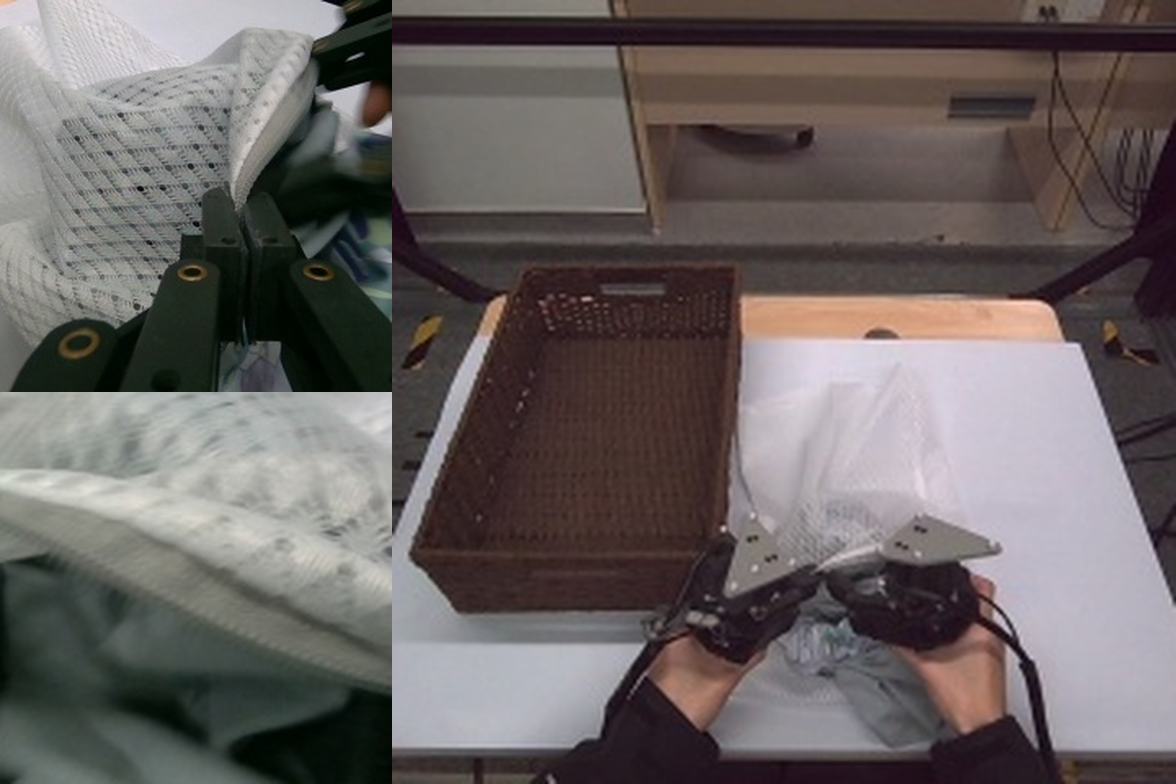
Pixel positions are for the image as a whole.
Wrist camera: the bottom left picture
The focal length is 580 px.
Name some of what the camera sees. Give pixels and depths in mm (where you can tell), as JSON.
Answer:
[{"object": "garment", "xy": [148, 737], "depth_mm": 94}, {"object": "mesh", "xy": [321, 486]}]

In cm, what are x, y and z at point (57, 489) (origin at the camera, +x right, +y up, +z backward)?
(-1.7, 1.2, -7.1)

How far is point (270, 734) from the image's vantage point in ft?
0.31

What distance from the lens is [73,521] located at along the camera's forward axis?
0.07 metres

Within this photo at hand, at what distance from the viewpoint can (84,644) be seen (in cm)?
9.8

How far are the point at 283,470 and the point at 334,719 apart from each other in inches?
1.42

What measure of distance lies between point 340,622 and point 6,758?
50mm

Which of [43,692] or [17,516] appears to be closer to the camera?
[17,516]

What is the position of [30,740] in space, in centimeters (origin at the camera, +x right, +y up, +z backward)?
(-2.5, -2.3, -8.6)

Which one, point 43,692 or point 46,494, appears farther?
point 43,692

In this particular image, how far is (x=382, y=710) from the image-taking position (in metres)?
0.08

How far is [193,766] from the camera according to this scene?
9.2 centimetres

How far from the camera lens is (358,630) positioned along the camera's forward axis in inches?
3.11

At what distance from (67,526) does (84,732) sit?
37 mm

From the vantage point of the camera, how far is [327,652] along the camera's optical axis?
80mm

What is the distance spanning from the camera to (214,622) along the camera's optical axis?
0.252ft
